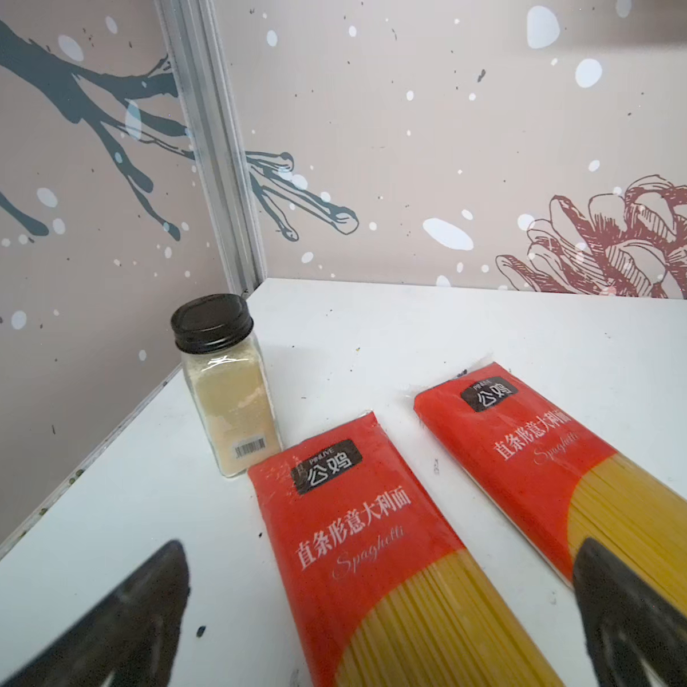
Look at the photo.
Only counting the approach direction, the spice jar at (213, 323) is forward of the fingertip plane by 0.13 m.
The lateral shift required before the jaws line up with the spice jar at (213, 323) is 0.09 m to the left.
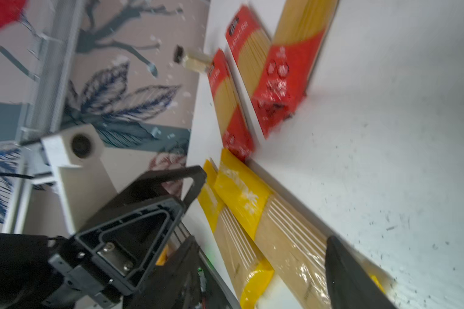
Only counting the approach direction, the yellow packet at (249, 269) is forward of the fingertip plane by 0.12 m.
